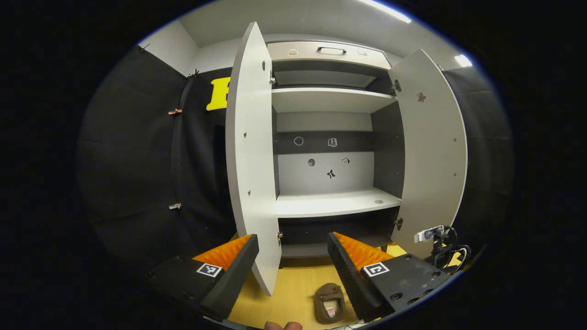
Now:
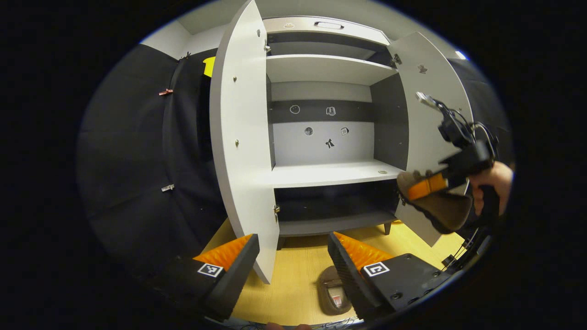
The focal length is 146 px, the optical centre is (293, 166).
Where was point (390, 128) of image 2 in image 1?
[388, 157]
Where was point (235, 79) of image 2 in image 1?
[244, 135]
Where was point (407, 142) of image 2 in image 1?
[404, 171]
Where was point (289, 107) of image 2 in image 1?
[293, 139]
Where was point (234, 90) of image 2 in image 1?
[244, 146]
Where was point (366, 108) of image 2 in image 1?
[366, 138]
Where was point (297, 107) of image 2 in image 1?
[301, 139]
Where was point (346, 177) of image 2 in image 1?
[343, 207]
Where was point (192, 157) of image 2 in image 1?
[200, 179]
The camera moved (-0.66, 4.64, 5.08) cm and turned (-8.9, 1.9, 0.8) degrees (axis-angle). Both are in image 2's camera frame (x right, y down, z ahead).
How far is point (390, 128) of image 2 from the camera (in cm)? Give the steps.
Match in image 1: (388, 157)
Lens distortion: too large to triangulate
Depth by eye ~ 50.8 cm
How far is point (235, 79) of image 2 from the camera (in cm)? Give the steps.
Match in image 1: (244, 135)
Lens distortion: too large to triangulate
Depth by eye ~ 15.1 cm
